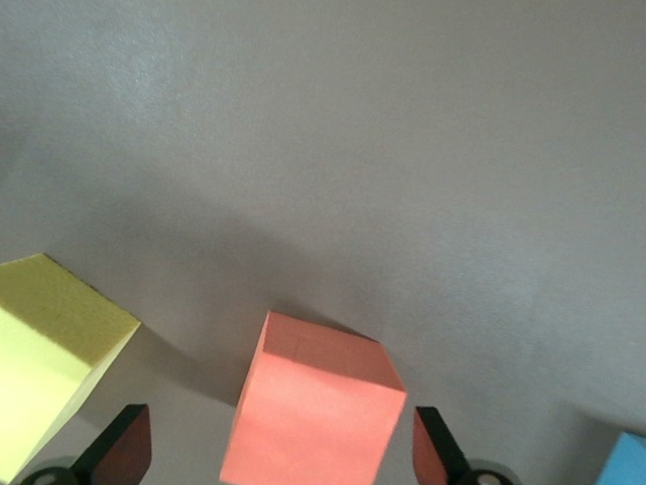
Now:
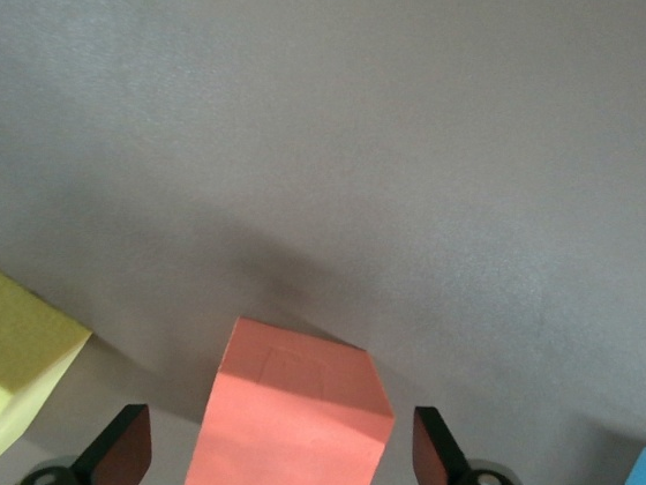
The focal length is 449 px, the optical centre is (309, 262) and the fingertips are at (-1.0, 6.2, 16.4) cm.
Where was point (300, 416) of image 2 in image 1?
[327, 390]
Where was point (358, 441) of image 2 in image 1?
[375, 412]
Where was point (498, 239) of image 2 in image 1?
[495, 246]
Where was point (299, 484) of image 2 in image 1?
[325, 448]
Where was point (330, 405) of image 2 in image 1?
[353, 381]
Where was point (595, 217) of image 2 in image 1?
[579, 228]
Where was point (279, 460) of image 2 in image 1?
[309, 426]
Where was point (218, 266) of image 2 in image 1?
[252, 266]
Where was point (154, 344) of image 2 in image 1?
[193, 333]
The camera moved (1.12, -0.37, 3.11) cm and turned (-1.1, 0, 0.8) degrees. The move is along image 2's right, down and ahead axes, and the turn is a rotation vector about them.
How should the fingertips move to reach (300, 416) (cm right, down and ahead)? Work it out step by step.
Same point in image 1: (327, 390)
Lens distortion: small
With the camera's turn undone = (327, 390) rotated by (1.1, 0, -0.8) degrees = (329, 380)
Disparity in y = 380 - 416 = -36 px
Pixels from centre = 380 - 262 = 118 px
Depth = (focal length × move down - pixels from centre × move ahead) / disparity = (449 × (-0.37) - 118 × 3.11) / (-36) = (-166.13 - 366.98) / (-36) = -533.11 / (-36) = 14.8 cm
Right of the camera = (x - centre x) × depth / focal length = (300 - 309) × 14.8 / 449 = -0.3 cm
Down from the camera = (y - centre y) × depth / focal length = (416 - 262) × 14.8 / 449 = 5.1 cm
Offset = (right, down, depth) - fingertips = (-0.3, 5.1, 14.8) - (-1.0, 6.2, 16.4) = (0.7, -1.1, -1.6) cm
If I closed now, would that point be between the fingertips? maybe
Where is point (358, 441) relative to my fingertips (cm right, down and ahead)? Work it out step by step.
Same point in image 1: (375, 412)
Lens distortion: small
With the camera's turn undone = (375, 412) rotated by (1.1, 0, -0.8) degrees = (377, 402)
Disparity in y = 402 - 441 = -39 px
Pixels from centre = 402 - 262 = 140 px
Depth = (focal length × move down - pixels from centre × move ahead) / disparity = (449 × (-0.37) - 140 × 3.11) / (-39) = (-166.13 - 435.4) / (-39) = -601.53 / (-39) = 15.4 cm
Right of the camera = (x - centre x) × depth / focal length = (358 - 309) × 15.4 / 449 = 1.7 cm
Down from the camera = (y - centre y) × depth / focal length = (441 - 262) × 15.4 / 449 = 6.1 cm
Offset = (right, down, depth) - fingertips = (1.7, 6.1, 15.4) - (-1.0, 6.2, 16.4) = (2.7, -0.1, -1.0) cm
If I closed now, would that point be between the fingertips? maybe
